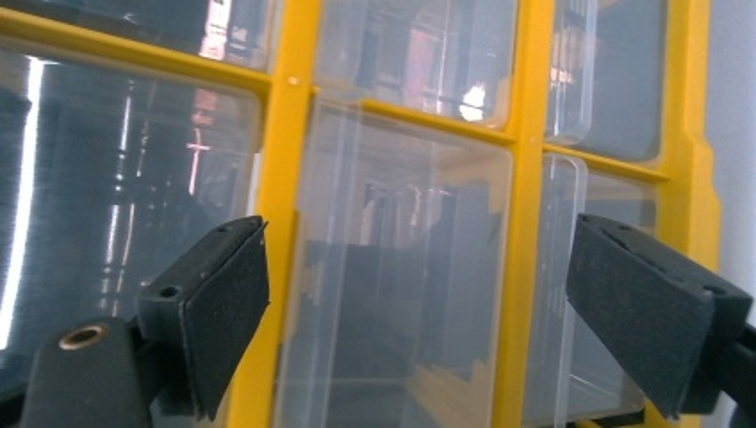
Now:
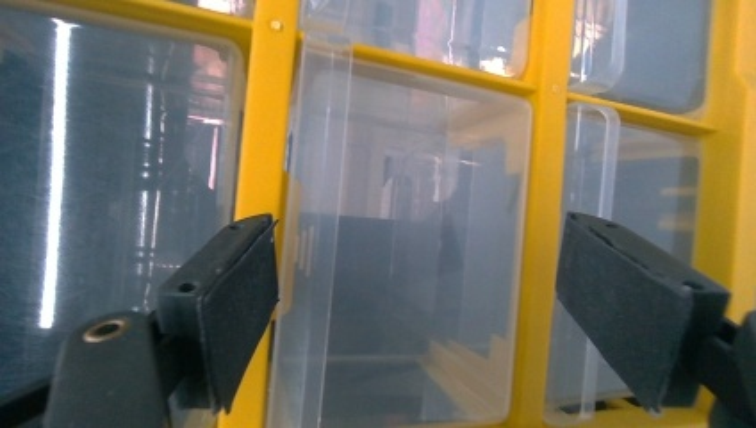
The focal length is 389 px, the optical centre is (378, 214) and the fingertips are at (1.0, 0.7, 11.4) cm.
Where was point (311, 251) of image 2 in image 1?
[320, 283]
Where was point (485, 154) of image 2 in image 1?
[469, 192]
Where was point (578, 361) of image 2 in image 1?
[552, 385]
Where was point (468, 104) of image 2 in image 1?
[454, 149]
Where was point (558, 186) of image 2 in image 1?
[535, 224]
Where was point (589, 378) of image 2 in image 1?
[561, 402]
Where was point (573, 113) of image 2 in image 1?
[548, 161]
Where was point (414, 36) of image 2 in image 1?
[403, 90]
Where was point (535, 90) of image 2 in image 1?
[516, 140]
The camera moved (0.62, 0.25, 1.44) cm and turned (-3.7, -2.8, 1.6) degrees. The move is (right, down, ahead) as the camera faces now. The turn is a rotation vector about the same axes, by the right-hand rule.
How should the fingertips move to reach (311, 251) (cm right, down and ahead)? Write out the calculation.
In image 1: (320, 283)
Lens distortion: small
Corrected for the turn = (320, 283) rotated by (3.7, 2.8, -1.6) degrees = (341, 258)
Disparity in x = 341 - 311 = 30 px
Pixels from centre = 341 - 378 = -37 px
Depth = (focal length * move right - pixels from centre * move ahead) / disparity = (389 * 0.62 - (-37) * 1.44) / 30 = (241.18 - (-53.28)) / 30 = 294.46 / 30 = 9.8 cm
Right of the camera = (x - centre x) * depth / focal length = (311 - 378) * 9.8 / 389 = -1.7 cm
Down from the camera = (y - centre y) * depth / focal length = (251 - 214) * 9.8 / 389 = 0.9 cm
Offset = (right, down, depth) - fingertips = (-1.7, 0.9, 9.8) - (1.0, 0.7, 11.4) = (-2.7, 0.2, -1.6) cm
Is that point where the fingertips would close? maybe
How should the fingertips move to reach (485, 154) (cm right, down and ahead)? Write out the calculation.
In image 1: (469, 192)
Lens distortion: small
Corrected for the turn = (469, 192) rotated by (3.7, 2.8, -1.6) degrees = (489, 163)
Disparity in y = 163 - 154 = 9 px, too small to triangulate
Depth: about 13.6 cm
Right of the camera = (x - centre x) * depth / focal length = (485 - 378) * 13.6 / 389 = 3.7 cm
Down from the camera = (y - centre y) * depth / focal length = (154 - 214) * 13.6 / 389 = -2.1 cm
Offset = (right, down, depth) - fingertips = (3.7, -2.1, 13.6) - (1.0, 0.7, 11.4) = (2.7, -2.8, 2.2) cm
Is that point where the fingertips would close? no
